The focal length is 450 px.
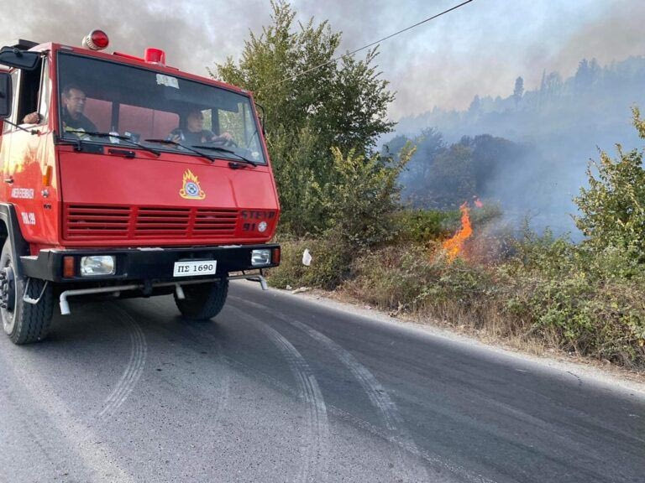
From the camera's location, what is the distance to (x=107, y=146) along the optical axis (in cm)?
359

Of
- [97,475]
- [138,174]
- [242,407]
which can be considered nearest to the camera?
[97,475]

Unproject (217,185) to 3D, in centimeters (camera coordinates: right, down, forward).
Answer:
(-96, -51, 409)

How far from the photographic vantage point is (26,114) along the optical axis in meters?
3.98

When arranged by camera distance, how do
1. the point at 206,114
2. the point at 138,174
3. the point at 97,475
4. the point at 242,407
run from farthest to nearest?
the point at 206,114, the point at 138,174, the point at 242,407, the point at 97,475

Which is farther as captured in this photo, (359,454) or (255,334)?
(255,334)

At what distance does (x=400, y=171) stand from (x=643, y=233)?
12.3 ft

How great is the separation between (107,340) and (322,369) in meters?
2.12

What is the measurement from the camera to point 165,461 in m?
2.40

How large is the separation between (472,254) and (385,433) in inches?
269

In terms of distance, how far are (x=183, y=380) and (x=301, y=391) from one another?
3.05 feet

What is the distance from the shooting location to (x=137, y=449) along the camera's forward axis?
2514mm

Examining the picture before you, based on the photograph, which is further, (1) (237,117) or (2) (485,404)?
(1) (237,117)

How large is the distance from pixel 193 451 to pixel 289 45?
12604 millimetres

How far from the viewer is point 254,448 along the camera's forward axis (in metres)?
2.58

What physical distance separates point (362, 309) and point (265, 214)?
2.80 metres

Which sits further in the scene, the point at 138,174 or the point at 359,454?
the point at 138,174

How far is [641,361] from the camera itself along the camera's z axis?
442cm

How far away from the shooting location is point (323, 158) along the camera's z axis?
11.9 m

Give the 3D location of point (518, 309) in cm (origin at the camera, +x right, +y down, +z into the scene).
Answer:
(233, 81, 536)

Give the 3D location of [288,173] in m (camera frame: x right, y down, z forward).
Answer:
(-0.82, -1.64, 10.82)

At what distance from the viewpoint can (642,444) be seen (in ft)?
9.77

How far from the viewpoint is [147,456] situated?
2445 mm
